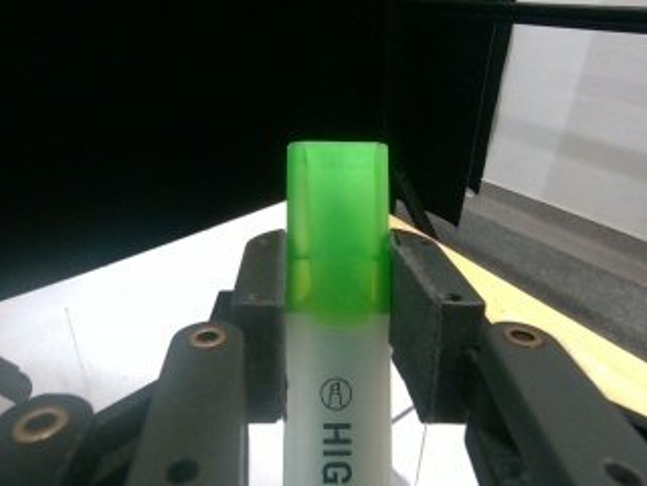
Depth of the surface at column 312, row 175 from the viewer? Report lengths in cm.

9.1

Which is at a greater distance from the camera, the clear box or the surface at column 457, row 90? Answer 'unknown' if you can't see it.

unknown

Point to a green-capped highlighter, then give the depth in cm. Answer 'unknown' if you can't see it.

column 336, row 304, 9.0 cm

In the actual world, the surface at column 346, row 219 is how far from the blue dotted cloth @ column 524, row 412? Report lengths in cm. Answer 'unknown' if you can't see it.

unknown

